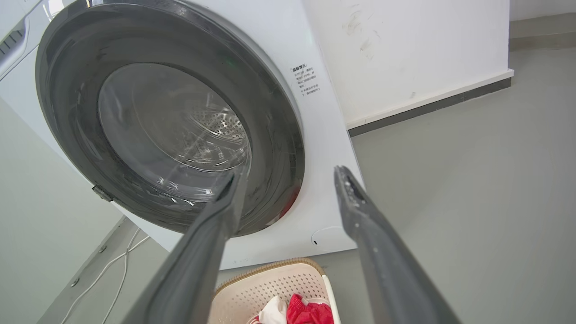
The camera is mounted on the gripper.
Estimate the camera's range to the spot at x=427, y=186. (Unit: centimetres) Depth: 69 cm.
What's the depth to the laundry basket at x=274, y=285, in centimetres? Its depth is about 55 cm.
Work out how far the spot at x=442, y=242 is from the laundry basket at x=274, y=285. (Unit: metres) Looks like 0.43 m.
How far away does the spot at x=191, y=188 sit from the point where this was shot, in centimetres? 52 cm, roughly.
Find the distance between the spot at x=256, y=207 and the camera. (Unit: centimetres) That's 46 cm.
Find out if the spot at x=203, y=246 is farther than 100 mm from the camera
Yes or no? No.
